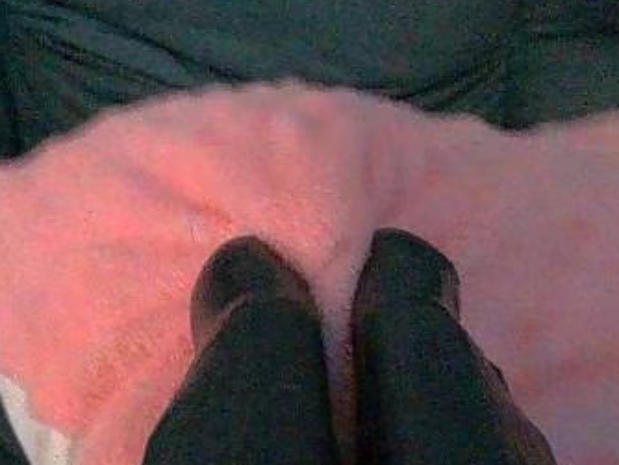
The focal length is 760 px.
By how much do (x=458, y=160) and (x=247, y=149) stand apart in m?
0.046

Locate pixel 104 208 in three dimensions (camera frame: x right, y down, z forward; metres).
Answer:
(-0.039, -0.005, 0.140)

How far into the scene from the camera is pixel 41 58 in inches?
25.37

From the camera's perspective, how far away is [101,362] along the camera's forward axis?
0.118 meters

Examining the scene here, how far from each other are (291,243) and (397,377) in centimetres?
4.1

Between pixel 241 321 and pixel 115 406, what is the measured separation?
1.71 inches

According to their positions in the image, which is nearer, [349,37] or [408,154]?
[408,154]

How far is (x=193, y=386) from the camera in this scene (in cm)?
6.8

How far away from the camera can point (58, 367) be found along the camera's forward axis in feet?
0.409

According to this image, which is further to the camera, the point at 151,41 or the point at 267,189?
the point at 151,41

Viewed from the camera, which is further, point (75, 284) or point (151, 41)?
point (151, 41)

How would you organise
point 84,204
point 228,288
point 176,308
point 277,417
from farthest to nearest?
point 84,204
point 176,308
point 228,288
point 277,417

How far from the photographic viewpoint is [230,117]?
0.141m

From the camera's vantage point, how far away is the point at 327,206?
112 mm

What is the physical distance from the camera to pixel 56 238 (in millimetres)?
144

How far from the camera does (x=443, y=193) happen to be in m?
0.145

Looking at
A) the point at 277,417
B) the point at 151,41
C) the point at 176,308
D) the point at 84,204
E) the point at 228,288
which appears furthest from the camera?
the point at 151,41

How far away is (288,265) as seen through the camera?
0.092 meters

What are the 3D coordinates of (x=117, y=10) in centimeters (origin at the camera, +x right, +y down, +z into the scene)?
(-16.1, -18.6, 61.9)

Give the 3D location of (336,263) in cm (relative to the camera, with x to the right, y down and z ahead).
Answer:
(0.3, 0.4, 10.0)

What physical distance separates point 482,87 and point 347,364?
0.678 metres

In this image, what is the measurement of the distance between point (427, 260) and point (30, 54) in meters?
0.637
